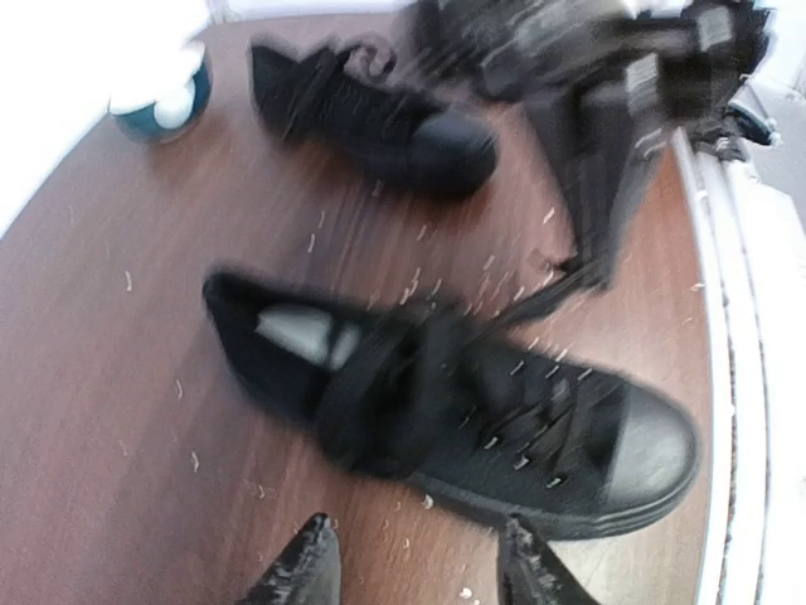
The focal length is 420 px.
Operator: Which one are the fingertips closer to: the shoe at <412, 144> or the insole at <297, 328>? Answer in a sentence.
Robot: The insole — that one's closer.
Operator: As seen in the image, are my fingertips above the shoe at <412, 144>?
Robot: No.
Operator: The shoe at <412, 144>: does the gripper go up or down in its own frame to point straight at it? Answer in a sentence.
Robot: Go up.
